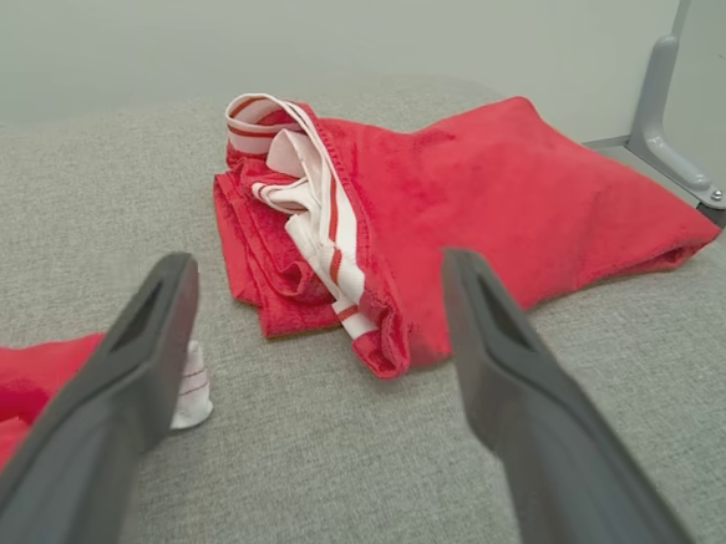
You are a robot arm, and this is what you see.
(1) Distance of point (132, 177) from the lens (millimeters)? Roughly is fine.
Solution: around 349 millimetres
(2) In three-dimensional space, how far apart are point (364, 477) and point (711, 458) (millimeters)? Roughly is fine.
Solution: around 121 millimetres
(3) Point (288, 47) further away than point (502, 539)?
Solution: yes
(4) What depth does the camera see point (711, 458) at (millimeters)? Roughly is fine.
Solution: around 229 millimetres
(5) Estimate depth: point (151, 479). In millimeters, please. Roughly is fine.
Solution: around 205 millimetres
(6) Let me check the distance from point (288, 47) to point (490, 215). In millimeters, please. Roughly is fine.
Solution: around 578 millimetres
